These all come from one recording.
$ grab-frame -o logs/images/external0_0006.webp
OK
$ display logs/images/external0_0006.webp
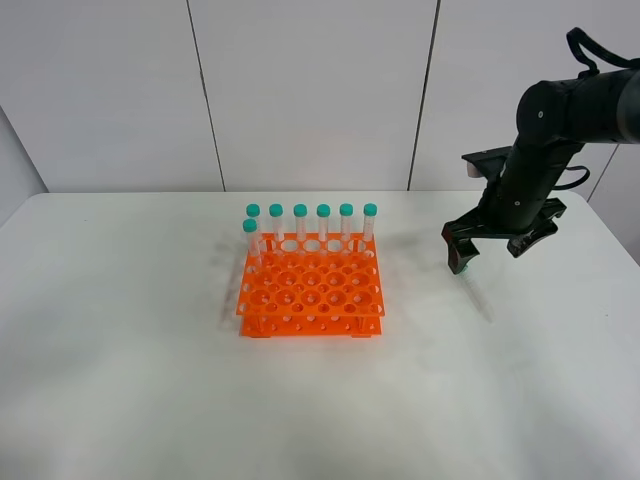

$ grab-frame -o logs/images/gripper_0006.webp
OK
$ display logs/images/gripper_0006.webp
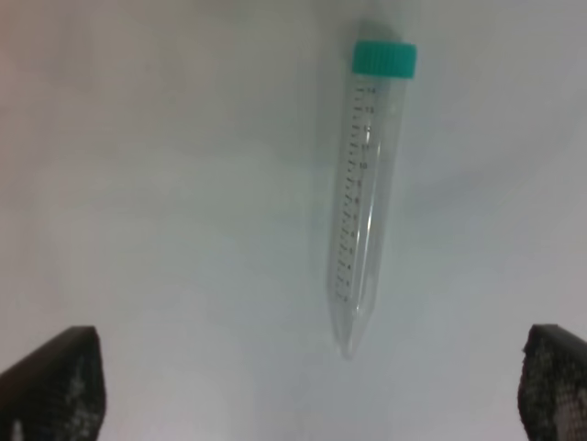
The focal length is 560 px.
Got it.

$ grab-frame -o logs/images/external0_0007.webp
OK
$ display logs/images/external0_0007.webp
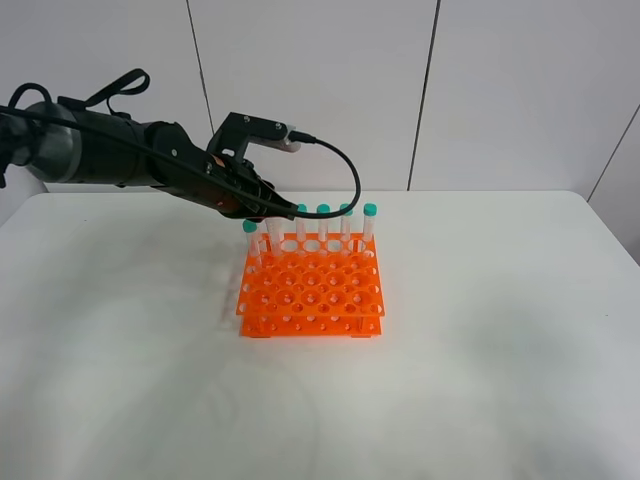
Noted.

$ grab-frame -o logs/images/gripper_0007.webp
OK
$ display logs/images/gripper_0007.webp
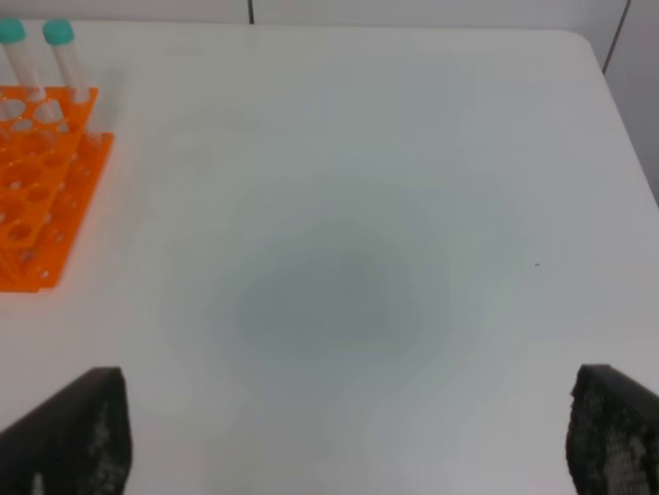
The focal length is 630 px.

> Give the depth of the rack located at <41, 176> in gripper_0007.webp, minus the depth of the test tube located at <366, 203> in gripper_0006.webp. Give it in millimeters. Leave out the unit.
223
